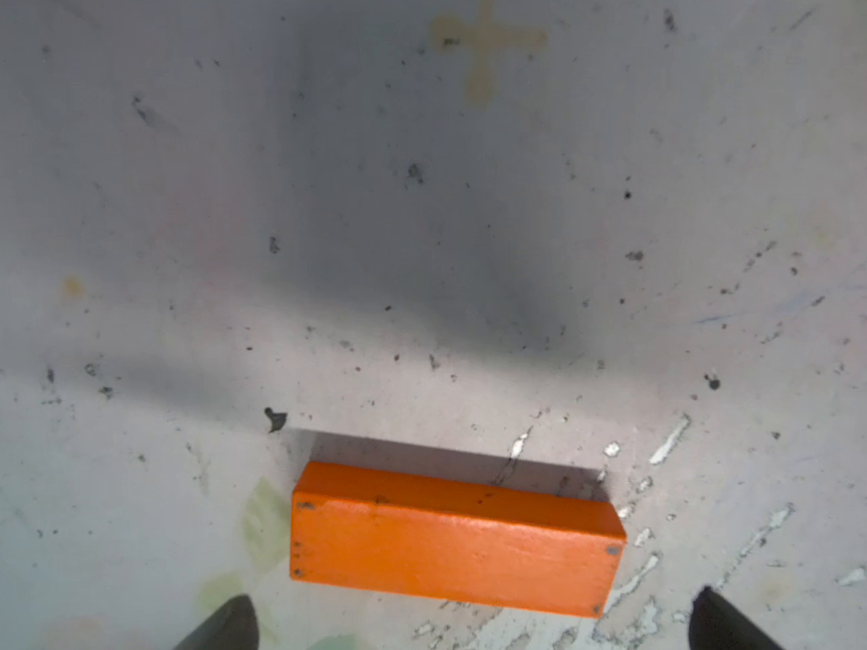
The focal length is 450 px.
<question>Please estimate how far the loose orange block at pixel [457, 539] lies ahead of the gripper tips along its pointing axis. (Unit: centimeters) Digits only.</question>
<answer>2.4</answer>
